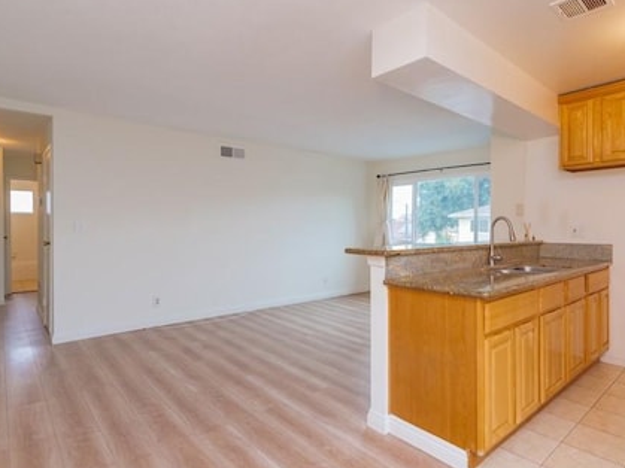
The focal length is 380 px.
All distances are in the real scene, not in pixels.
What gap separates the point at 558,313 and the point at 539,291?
1.21 feet

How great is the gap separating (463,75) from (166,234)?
404 centimetres

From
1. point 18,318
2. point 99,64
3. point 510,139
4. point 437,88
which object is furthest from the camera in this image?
point 18,318

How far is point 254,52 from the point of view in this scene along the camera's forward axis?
2736 millimetres

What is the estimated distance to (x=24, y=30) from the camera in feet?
8.61

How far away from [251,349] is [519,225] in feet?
9.86

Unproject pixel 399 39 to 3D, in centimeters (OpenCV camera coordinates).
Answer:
(50, -110, 210)

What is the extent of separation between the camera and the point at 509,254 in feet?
10.1

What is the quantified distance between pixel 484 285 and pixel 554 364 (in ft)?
3.02

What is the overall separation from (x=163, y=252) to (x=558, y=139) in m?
4.61

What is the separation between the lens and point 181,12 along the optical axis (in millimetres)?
2282

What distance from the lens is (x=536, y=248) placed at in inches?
136

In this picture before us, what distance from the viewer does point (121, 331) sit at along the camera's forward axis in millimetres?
4743

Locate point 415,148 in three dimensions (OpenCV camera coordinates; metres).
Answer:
(1.61, -1.32, 5.70)

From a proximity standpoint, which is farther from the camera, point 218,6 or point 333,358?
point 333,358

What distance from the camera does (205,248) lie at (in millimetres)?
5364

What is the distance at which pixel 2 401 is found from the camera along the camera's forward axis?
9.82ft

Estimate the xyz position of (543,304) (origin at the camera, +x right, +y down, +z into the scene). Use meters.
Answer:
(1.42, 0.43, 2.17)

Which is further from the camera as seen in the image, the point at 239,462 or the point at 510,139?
the point at 510,139

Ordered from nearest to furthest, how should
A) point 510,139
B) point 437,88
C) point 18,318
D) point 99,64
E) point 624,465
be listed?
point 624,465
point 437,88
point 99,64
point 510,139
point 18,318

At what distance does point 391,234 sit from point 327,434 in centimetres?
481

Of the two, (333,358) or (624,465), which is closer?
(624,465)

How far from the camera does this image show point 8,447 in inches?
93.2
